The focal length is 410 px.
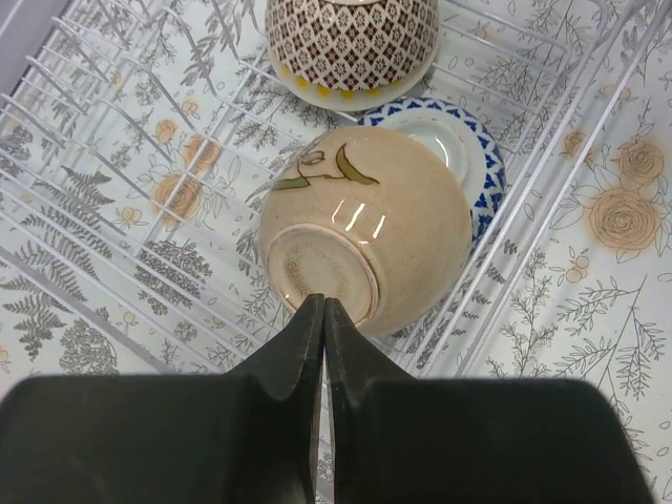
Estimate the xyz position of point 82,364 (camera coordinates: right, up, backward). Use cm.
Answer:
(-18.8, -8.4, -31.3)

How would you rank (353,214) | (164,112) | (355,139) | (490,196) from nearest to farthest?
(353,214) → (355,139) → (490,196) → (164,112)

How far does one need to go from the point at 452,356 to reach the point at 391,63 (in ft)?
0.622

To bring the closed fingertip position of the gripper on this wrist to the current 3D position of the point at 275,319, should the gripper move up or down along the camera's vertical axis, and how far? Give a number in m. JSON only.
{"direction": "down", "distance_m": 0.027}

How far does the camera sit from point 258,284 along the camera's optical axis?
0.981 ft

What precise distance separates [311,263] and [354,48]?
13.3cm

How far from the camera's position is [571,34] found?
286mm

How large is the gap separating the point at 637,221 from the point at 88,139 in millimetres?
414

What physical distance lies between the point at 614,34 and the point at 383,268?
257 millimetres

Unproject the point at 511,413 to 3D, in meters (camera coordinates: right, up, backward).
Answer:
(0.014, -0.012, -0.032)

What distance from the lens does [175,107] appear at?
1.073 feet

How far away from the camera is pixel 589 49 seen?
283 millimetres

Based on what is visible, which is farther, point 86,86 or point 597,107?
point 86,86

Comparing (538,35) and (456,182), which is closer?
(456,182)

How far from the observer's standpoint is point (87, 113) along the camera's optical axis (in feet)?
1.125

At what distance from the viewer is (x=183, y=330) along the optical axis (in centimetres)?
30.4

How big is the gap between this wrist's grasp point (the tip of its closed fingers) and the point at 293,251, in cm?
4.7

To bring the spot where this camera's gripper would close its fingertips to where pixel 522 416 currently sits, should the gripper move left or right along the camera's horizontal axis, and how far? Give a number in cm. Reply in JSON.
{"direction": "right", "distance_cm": 1.7}

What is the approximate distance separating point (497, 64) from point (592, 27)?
6.9 centimetres

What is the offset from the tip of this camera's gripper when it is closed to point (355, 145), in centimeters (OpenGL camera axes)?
(1.5, 7.0, -4.6)

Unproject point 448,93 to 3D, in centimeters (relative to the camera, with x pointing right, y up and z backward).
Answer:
(8.7, 11.6, -29.5)

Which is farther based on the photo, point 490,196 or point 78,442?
point 490,196

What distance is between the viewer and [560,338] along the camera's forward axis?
26.1 cm

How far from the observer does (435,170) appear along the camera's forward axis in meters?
0.194

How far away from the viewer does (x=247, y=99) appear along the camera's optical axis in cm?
32.0

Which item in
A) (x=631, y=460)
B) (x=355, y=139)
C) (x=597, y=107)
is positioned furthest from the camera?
(x=597, y=107)

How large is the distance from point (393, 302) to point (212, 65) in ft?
0.841
